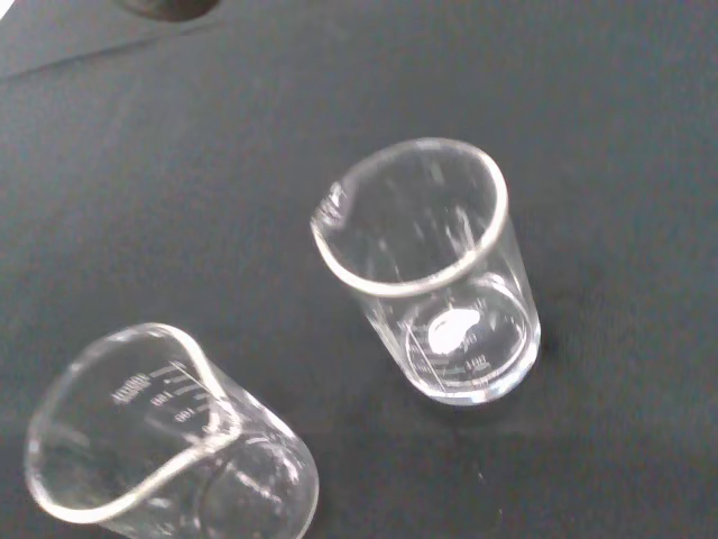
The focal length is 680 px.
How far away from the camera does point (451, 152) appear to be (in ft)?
0.810

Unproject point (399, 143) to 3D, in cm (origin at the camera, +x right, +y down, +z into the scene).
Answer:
(2.2, -7.4, 39.9)

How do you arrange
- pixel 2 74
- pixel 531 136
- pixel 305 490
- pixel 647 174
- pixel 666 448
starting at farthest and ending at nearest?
pixel 2 74, pixel 531 136, pixel 647 174, pixel 305 490, pixel 666 448

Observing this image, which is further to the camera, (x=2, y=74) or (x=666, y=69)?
(x=2, y=74)

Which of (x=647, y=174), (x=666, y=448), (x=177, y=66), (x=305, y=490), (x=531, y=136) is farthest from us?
(x=177, y=66)

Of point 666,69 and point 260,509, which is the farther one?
point 666,69

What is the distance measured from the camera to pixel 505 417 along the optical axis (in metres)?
0.279

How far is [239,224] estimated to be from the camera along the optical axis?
40.6 cm

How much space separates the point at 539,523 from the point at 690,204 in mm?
159

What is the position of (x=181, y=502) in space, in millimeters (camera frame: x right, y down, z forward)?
(-57, 74, 219)

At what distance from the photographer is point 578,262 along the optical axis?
311mm

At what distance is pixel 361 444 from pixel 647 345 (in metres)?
0.124

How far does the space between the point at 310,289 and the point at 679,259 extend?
174 millimetres

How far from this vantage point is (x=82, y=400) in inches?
9.83

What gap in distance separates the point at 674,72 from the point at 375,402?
233 millimetres

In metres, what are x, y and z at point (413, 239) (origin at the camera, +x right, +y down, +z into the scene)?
(0.021, -0.012, 0.276)

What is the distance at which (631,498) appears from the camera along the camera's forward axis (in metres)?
0.246

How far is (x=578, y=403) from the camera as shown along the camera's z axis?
0.895 ft

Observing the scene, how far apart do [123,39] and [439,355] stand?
1.538ft

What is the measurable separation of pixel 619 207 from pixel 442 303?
141 millimetres

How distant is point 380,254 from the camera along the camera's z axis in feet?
0.898

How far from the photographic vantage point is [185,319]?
1.228 feet
